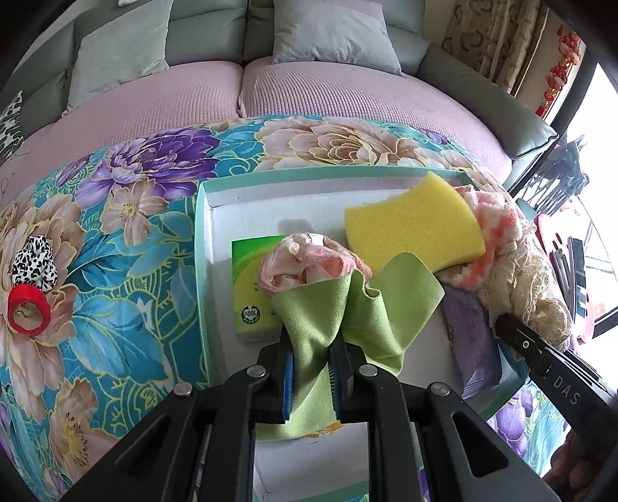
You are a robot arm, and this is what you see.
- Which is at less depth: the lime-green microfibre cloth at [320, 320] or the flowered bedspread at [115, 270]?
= lime-green microfibre cloth
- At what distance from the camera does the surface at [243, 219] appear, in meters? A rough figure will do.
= 0.18
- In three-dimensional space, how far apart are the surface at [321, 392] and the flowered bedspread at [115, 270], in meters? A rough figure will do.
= 0.18
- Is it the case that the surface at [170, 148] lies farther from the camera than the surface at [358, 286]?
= Yes.
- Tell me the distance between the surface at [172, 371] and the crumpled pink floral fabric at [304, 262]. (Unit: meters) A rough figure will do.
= 0.11
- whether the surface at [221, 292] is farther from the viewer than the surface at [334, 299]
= Yes.
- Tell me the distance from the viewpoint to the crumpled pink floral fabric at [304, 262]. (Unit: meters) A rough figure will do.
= 0.11
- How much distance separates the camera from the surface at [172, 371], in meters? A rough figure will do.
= 0.12
